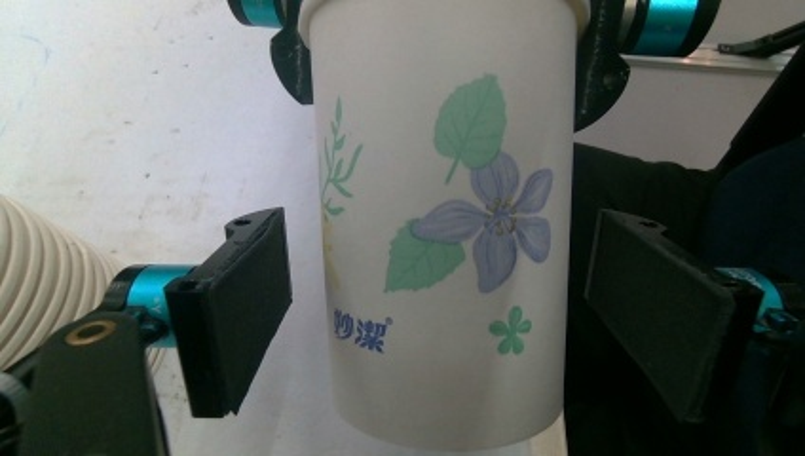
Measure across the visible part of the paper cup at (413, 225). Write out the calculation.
True span ≈ 5.1 cm
Opposite edges: (323, 225), (568, 225)
Apparent span = 568 - 323 = 245 px
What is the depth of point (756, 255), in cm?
24.9
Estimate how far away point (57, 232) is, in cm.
14.5
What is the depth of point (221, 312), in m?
0.073
